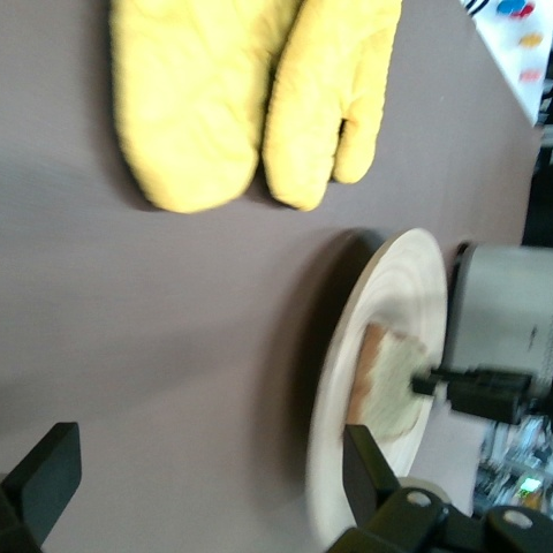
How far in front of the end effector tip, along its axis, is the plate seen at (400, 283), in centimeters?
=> 25.1
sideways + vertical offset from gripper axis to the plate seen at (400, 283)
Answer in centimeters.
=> 15.8 to the right and 3.8 up
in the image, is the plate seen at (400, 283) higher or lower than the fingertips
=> higher
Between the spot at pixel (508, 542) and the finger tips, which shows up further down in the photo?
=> the spot at pixel (508, 542)
